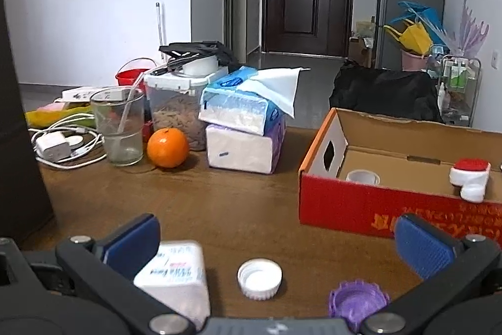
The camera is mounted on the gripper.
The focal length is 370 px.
**What is the true 3D distance from the white bottle cap at (259, 279) to the purple ridged cap at (357, 298)? Report lengths in cm. Tell me briefly.**
About 9.3 centimeters.

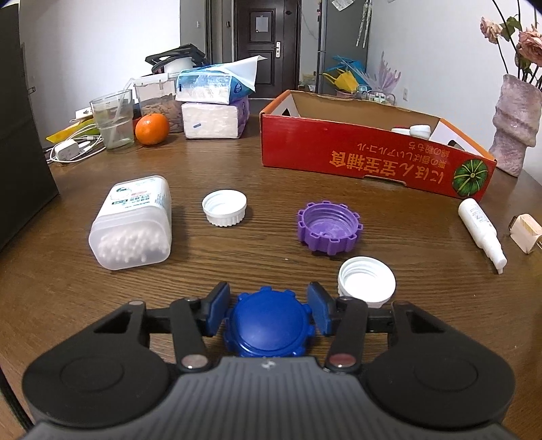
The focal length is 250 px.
**What is the true 3D distance from the tabletop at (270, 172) to the purple cap at (330, 226)? Report lengths in cm. Tell me briefly.**
About 13.5 centimeters.

